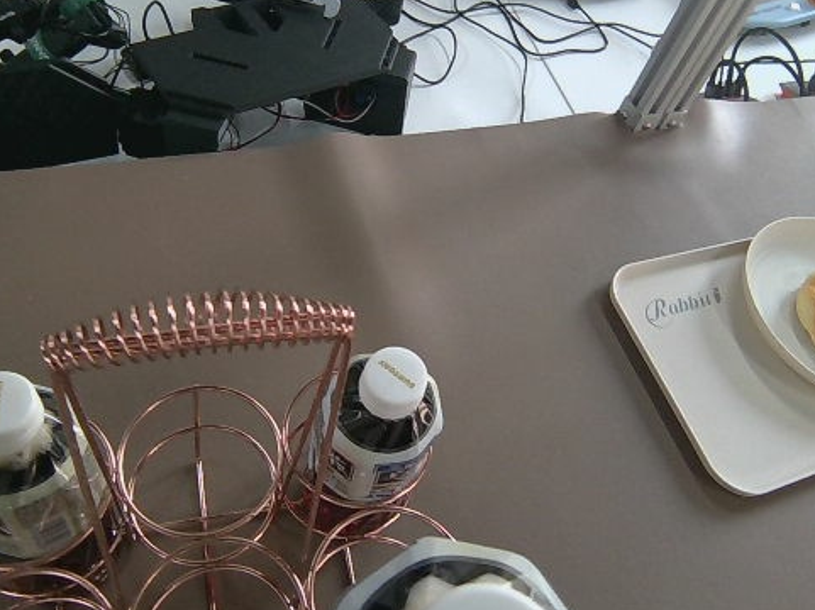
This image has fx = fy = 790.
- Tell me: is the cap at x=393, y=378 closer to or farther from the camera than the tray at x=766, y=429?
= closer
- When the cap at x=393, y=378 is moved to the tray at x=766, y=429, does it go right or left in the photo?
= right
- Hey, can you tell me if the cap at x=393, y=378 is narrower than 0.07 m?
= yes
